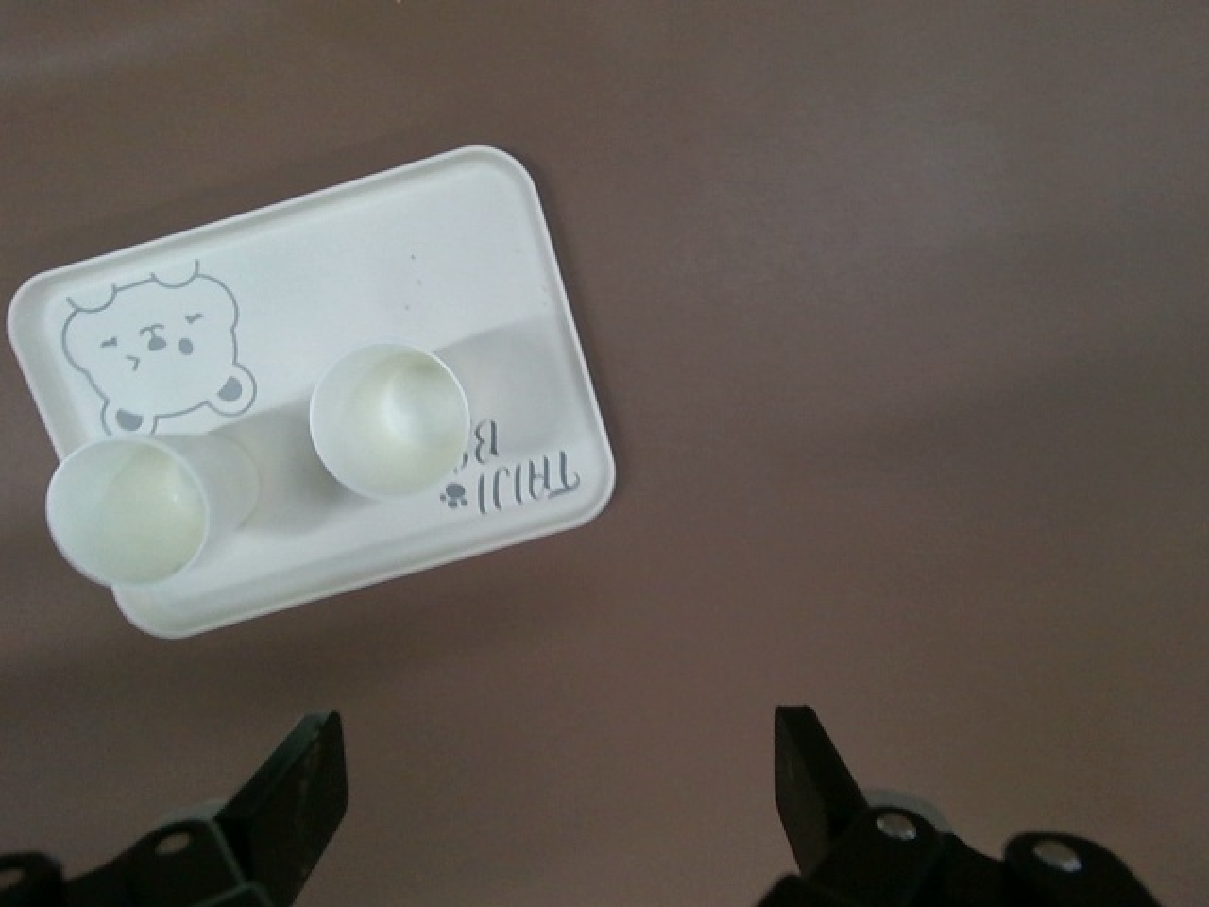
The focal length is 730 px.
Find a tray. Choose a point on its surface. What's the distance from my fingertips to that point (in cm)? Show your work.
Where the fingertips would meet: at (560, 722), depth ≈ 16.4 cm
Tray: at (454, 248), depth ≈ 41.5 cm
Ahead = object depth - fingertip depth = 41.5 - 16.4 = 25.1 cm
Right of the fingertips ≈ -7.7 cm
Down from the fingertips ≈ -17.8 cm
Total distance = √(ahead² + right² + down²) = √(25.1² + (-7.7)² + (-17.8)²) = 31.7 cm
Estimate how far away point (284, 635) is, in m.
0.45
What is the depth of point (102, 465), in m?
0.36
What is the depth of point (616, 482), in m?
0.44
